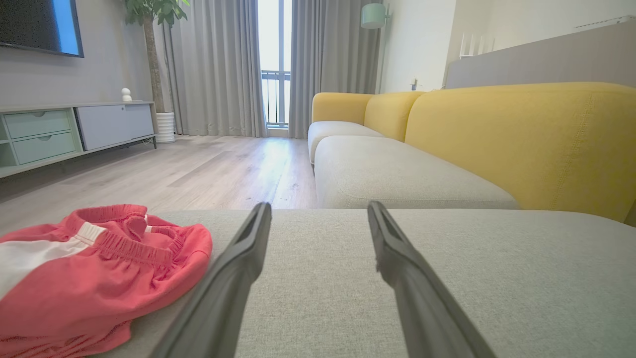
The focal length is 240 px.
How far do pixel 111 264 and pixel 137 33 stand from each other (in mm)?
3651

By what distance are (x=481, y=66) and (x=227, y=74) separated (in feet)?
10.337

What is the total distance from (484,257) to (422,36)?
7.882 ft

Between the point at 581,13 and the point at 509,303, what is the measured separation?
64.51 inches

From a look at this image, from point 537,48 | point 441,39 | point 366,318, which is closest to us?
point 366,318

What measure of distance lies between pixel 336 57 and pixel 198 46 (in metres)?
1.930

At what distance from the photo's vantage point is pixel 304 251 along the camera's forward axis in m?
0.330

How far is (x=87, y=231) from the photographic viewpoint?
0.211 meters

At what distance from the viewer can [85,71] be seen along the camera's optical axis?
2069mm

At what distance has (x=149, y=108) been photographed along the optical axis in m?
2.479

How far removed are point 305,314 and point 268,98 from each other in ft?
12.746

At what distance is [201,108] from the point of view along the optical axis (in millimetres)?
3548

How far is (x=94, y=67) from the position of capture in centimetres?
216.1

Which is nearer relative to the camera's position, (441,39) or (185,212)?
(185,212)

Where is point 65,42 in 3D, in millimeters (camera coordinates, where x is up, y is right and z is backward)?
(1153, -1975, -1766)

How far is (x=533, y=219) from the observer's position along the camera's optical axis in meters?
0.470

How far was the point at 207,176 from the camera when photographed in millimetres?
1844

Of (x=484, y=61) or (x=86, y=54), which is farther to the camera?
(x=86, y=54)

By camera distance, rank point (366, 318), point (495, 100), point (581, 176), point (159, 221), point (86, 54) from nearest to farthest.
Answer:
point (366, 318) < point (159, 221) < point (581, 176) < point (495, 100) < point (86, 54)

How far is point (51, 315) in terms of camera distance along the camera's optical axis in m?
0.151

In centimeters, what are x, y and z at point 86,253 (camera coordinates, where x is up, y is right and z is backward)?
(-5.5, -19.9, -20.0)

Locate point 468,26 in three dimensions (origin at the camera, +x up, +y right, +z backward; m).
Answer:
(1.140, 1.053, -1.644)

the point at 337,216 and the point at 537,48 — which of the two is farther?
the point at 537,48
